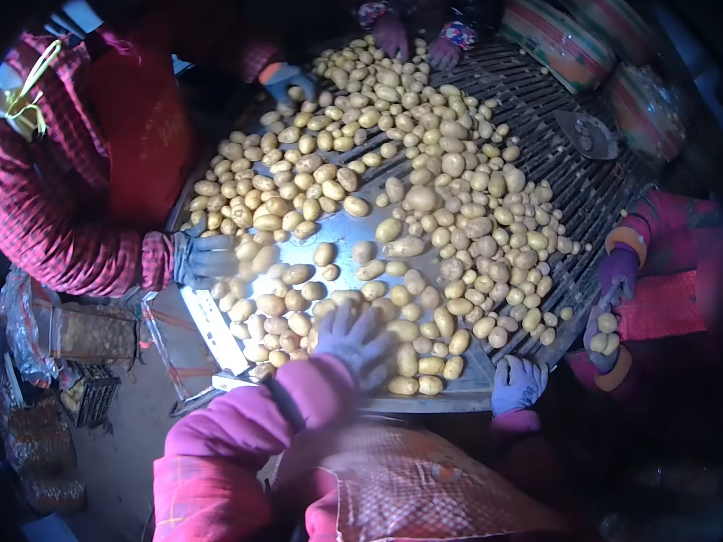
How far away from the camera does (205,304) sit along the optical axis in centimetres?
48.2

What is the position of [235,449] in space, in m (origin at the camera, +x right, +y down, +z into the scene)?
(-0.134, 0.184, 0.232)

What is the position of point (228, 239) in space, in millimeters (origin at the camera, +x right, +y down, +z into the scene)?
(-241, -60, 473)

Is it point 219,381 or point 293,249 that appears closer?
point 219,381

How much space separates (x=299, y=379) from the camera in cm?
31.5

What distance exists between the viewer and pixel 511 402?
397 mm

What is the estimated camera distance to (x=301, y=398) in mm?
305

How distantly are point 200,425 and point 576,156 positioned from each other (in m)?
1.06

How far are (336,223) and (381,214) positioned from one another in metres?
0.09

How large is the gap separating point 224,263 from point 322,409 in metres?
0.33

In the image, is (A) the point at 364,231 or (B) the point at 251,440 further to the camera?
(A) the point at 364,231

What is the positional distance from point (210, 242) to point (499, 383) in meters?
0.58

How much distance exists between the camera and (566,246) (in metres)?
0.53

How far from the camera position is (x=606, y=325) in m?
0.40

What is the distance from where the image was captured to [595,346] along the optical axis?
0.39 metres

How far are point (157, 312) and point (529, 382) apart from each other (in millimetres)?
895

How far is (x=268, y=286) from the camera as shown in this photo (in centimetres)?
50.2

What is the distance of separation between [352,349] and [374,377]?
54mm

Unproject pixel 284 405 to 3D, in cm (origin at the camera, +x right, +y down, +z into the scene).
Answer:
(-9.2, 15.7, 29.7)

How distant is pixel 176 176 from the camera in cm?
47.6

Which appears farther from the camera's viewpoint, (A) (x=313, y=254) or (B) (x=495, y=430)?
(A) (x=313, y=254)

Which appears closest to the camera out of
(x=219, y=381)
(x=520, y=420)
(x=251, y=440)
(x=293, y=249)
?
(x=251, y=440)

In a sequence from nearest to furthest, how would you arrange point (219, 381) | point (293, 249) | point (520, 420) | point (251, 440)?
point (251, 440), point (520, 420), point (219, 381), point (293, 249)
